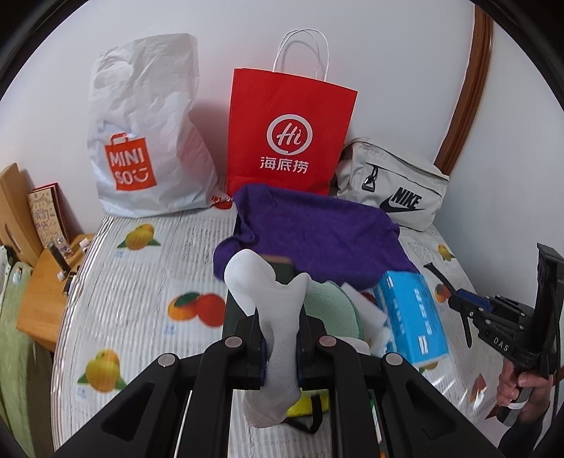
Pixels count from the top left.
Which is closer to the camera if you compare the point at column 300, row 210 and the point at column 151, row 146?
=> point at column 151, row 146
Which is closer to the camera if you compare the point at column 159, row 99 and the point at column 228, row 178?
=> point at column 159, row 99
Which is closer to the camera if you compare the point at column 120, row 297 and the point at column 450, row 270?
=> point at column 120, row 297
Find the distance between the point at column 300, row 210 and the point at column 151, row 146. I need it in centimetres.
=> 32.1
